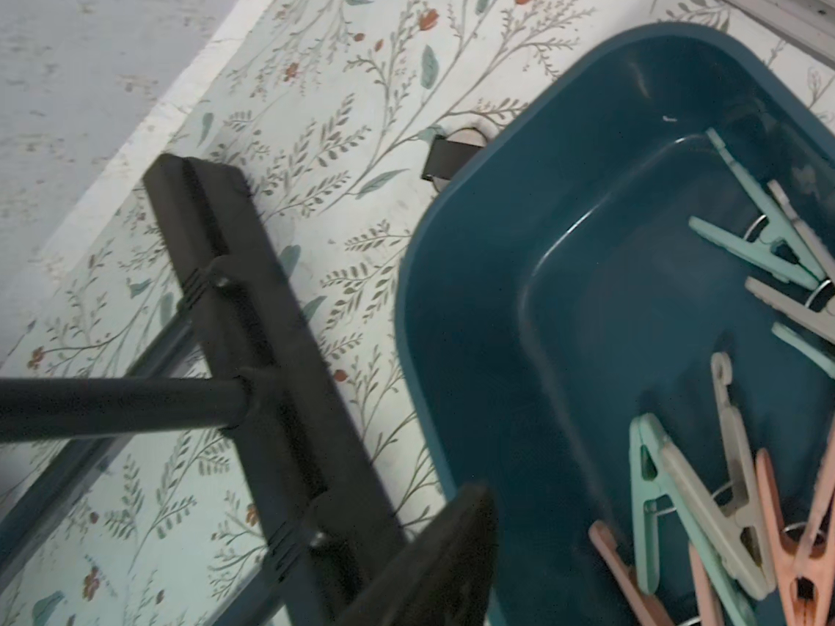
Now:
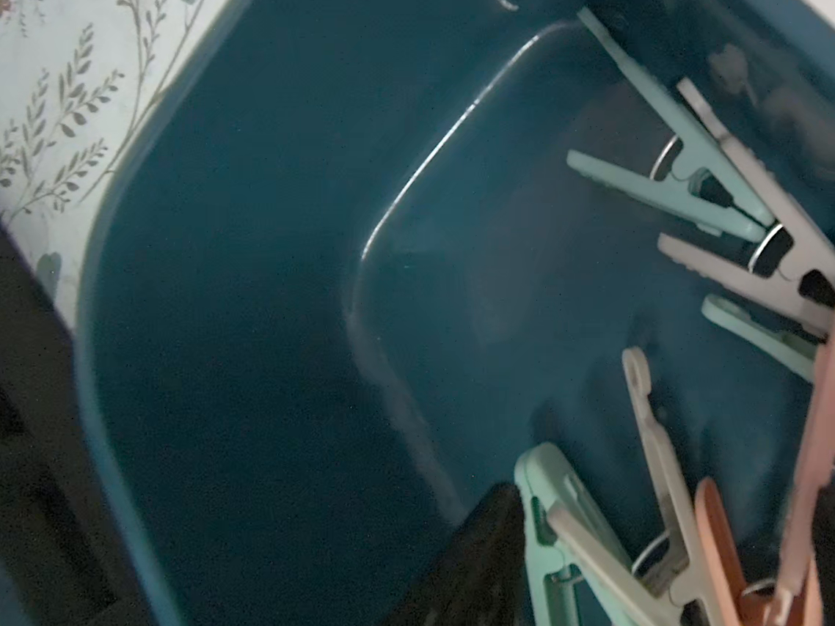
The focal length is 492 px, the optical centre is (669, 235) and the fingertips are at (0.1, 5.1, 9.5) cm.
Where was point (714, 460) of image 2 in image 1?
[769, 438]
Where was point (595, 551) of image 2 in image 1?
[684, 484]
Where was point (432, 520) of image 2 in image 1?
[565, 458]
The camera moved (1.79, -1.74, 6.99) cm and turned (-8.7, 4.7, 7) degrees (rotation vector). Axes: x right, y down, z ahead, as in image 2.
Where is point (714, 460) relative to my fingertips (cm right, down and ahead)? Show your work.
In image 1: (769, 438)
Lens distortion: small
Corrected for the turn = (769, 438) rotated by (8.7, -4.7, -7) degrees = (742, 343)
Shift in y = 343 - 460 = -117 px
Pixels from centre = 343 - 235 = 108 px
Depth = (focal length × move down - pixels from centre × move ahead) / shift = (492 × (-1.74) - 108 × 6.99) / (-117) = (-856.08 - 754.92) / (-117) = -1611 / (-117) = 13.8 cm
Right of the camera ≈ 1.3 cm
Down from the camera ≈ 5.9 cm
From the fingertips = (right, down, depth) - fingertips = (1.3, 5.9, 13.8) - (0.1, 5.1, 9.5) = (1.2, 0.8, 4.3) cm
Would closing now pinch that exact spot? no
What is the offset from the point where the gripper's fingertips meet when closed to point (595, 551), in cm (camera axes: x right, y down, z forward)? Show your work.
In image 1: (684, 484)
Lens distortion: small
Corrected for the turn = (684, 484) rotated by (8.7, -4.7, -7) degrees = (668, 395)
Shift in y = 395 - 551 = -156 px
Pixels from centre = 395 - 235 = 160 px
Depth = (focal length × move down - pixels from centre × move ahead) / shift = (492 × (-1.74) - 160 × 6.99) / (-156) = (-856.08 - 1118.4) / (-156) = -1974.48 / (-156) = 12.7 cm
Right of the camera ≈ -1.9 cm
Down from the camera ≈ 7.6 cm
From the fingertips = (right, down, depth) - fingertips = (-1.9, 7.6, 12.7) - (0.1, 5.1, 9.5) = (-2.0, 2.5, 3.2) cm
Would closing now pinch that exact spot? no
